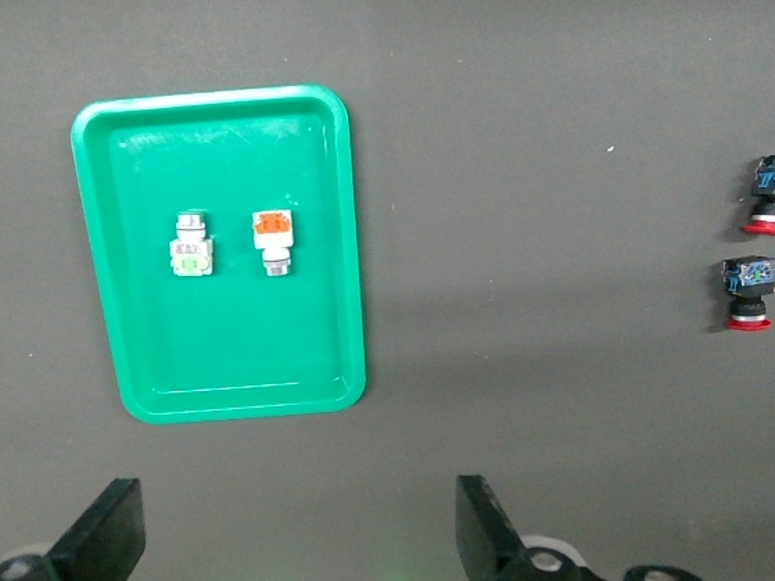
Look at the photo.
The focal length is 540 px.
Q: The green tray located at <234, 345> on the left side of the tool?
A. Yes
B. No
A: A. Yes
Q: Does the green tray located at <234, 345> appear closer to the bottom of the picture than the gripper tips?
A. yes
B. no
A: B. no
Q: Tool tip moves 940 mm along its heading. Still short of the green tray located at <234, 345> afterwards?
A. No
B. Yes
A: A. No
